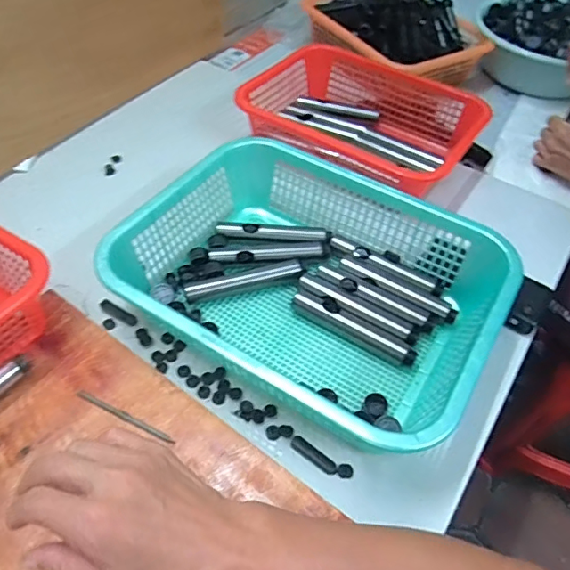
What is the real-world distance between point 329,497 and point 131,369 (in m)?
0.238

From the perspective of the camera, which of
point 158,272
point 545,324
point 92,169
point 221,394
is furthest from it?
point 545,324

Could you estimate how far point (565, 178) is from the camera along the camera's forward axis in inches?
30.26

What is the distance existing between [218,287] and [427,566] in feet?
1.202

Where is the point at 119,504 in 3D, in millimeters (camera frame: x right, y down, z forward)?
(-95, 126, 289)

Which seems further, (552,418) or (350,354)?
(552,418)

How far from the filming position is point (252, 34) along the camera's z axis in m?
1.060

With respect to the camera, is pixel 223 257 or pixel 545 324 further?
pixel 545 324

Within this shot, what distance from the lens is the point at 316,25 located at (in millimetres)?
970

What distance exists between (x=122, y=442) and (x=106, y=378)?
0.191 m

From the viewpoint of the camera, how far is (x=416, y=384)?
536 mm

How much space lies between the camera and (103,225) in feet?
2.242

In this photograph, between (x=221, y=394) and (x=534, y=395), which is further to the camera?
(x=534, y=395)

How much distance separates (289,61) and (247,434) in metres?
0.621

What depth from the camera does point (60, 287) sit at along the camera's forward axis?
0.599 metres

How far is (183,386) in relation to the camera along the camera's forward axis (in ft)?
1.737

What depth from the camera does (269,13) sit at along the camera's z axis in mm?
1076

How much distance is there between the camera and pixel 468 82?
1003 mm

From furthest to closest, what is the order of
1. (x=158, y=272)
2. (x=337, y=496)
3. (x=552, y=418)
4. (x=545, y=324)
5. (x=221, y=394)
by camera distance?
1. (x=552, y=418)
2. (x=545, y=324)
3. (x=158, y=272)
4. (x=221, y=394)
5. (x=337, y=496)

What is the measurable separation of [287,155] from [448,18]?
1.827 ft

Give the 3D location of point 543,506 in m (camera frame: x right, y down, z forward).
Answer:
(0.567, 0.485, 1.100)

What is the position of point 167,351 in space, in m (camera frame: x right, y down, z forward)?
(-0.129, 0.073, 0.554)

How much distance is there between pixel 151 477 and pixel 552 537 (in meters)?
1.081
